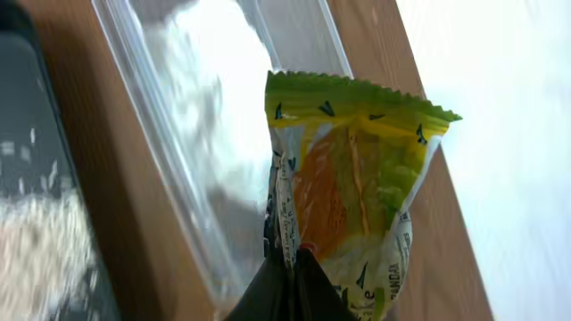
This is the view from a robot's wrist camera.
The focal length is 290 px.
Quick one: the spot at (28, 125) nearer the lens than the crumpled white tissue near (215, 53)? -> yes
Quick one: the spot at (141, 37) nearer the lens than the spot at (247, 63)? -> yes
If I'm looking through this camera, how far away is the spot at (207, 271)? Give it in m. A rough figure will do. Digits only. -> 0.25
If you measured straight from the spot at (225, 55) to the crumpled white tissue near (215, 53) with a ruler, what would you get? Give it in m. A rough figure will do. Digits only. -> 0.01
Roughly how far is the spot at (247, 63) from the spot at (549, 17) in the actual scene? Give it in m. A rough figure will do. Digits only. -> 0.30
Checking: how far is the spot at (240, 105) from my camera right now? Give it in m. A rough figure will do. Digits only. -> 0.28
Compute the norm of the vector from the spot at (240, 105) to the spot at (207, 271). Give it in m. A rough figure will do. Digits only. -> 0.15
